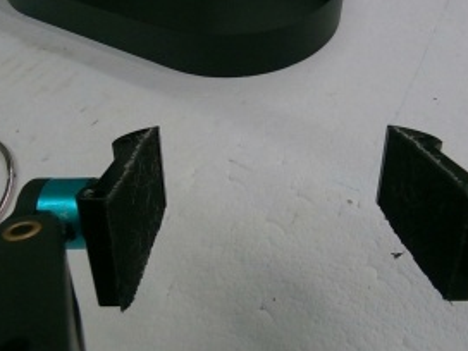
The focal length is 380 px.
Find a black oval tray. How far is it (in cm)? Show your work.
Pixel: (214, 21)
Endpoints: (45, 21), (338, 21)
Apparent size = 338 - 45 = 293 px
Physical size ~ 21.0 cm
Depth = focal length * physical size / apparent size = 380 * 21.0 / 293 = 27.2 cm
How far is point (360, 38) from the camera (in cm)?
24.8
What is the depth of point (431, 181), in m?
0.085
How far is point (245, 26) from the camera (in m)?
0.261
